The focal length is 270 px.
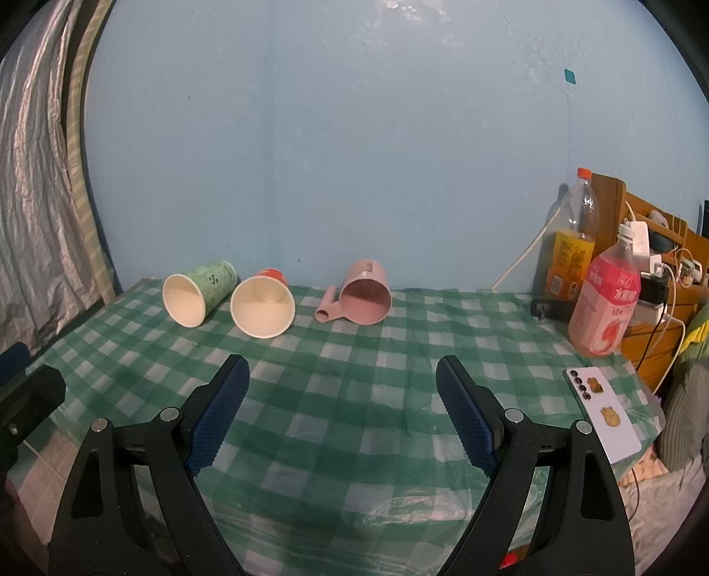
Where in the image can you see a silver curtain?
(31,200)

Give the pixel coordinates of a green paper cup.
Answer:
(195,294)

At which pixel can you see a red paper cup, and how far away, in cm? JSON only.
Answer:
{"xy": [263, 305], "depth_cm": 38.7}

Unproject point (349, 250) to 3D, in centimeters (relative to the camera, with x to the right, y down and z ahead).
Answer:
(1.0, -6.6, 48.2)

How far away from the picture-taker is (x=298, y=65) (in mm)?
342

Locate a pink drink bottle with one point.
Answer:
(604, 305)

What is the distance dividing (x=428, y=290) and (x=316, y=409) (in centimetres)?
32.1

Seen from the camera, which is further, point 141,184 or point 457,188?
point 141,184

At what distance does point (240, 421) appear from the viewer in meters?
0.23

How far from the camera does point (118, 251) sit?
0.53 metres

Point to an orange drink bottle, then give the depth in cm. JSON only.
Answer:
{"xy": [572, 248], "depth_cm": 35.1}

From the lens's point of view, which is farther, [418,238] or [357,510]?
[418,238]

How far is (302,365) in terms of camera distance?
0.31 metres

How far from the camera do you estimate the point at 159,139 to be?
40.8cm

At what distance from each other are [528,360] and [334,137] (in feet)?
1.46

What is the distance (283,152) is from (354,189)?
0.452 ft

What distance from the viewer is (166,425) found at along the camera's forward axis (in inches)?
2.42

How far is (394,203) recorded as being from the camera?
43.9 centimetres

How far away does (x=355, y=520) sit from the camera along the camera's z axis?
0.15m

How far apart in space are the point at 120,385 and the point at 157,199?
1.309ft

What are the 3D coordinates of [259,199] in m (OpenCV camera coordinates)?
(-0.151, -0.157, 0.455)

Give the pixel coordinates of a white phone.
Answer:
[603,414]

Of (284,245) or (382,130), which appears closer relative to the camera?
(382,130)
